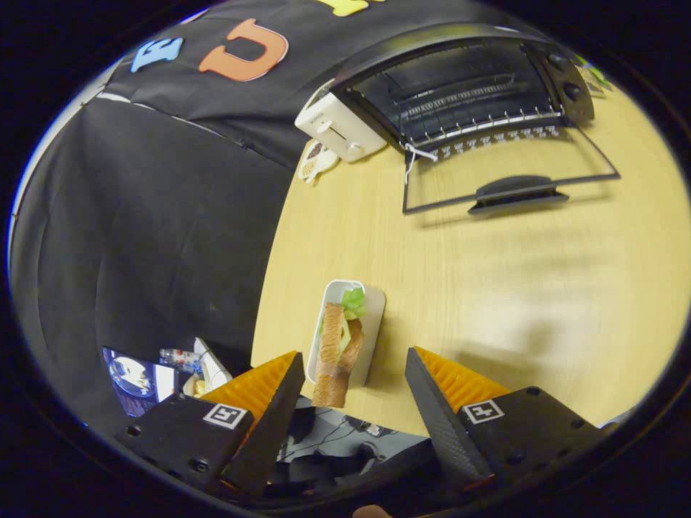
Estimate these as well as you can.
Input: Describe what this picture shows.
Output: A wide-angle view over a two-fingered gripper shows a light wood table with an open black toaster oven, a small white appliance and a pale container holding brown and green items, beside a black cloth backdrop with colourful letters.
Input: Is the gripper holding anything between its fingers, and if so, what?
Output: No, nothing between its fingers
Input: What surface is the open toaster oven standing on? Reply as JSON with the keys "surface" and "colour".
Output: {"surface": "table", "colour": "light wood"}
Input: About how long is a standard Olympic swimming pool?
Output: 50 metres
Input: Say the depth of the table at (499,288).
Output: 19.1cm
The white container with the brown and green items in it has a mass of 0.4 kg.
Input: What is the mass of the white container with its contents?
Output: 0.4 kg
